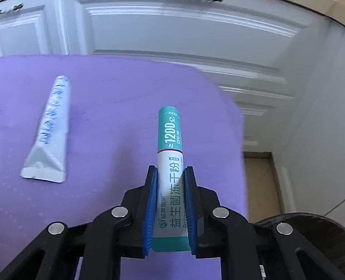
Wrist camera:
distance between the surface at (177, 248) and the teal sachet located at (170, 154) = 55 millimetres.
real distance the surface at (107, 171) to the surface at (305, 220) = 249 millimetres.
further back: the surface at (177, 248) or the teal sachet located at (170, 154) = The teal sachet located at (170, 154).
